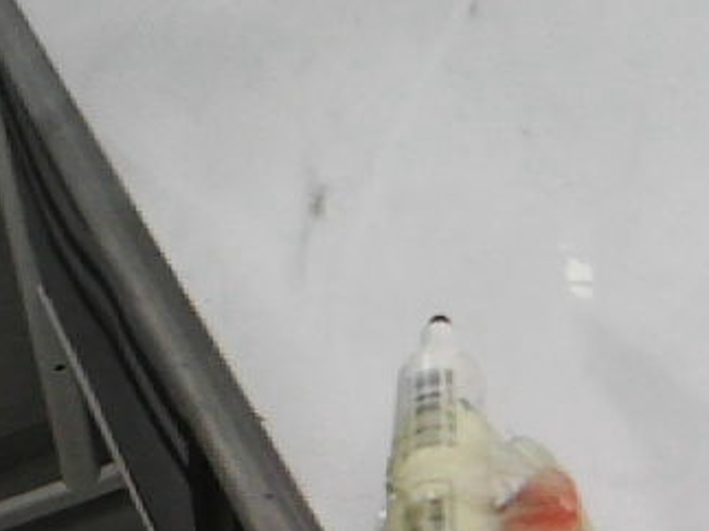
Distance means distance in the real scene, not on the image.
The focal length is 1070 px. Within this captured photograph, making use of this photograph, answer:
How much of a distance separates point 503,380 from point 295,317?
3.24 inches

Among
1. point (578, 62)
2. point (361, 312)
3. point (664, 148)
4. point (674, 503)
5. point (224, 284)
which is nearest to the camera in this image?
point (674, 503)

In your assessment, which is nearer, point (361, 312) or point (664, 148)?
point (664, 148)

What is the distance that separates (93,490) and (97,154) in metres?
0.973

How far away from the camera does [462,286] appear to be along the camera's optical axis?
0.953ft

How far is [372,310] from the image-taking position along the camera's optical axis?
310 mm

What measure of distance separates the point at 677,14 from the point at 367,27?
0.109 meters

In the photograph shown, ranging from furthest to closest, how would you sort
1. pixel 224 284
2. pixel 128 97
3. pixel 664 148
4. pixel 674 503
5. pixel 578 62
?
1. pixel 128 97
2. pixel 224 284
3. pixel 578 62
4. pixel 664 148
5. pixel 674 503

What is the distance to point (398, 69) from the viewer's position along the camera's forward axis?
1.095ft

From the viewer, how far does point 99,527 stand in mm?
1323

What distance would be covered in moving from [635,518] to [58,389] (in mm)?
1034

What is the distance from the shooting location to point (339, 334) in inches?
12.41

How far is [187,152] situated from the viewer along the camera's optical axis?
1.288 ft

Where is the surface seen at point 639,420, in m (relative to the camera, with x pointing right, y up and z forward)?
(0.066, -0.036, 0.244)

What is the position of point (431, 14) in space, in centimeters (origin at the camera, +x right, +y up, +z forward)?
(2.4, 7.6, 33.2)

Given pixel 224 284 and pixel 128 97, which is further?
pixel 128 97

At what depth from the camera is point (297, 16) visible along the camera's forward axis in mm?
375

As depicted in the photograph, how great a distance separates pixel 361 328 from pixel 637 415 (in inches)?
3.67

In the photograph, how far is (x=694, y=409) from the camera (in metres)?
0.236

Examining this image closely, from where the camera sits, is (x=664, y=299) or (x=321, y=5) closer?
(x=664, y=299)

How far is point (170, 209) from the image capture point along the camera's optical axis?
1.277 ft

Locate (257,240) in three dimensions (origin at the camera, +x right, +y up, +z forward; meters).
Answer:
(-0.031, 0.008, 0.352)

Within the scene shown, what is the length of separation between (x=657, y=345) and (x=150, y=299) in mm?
190
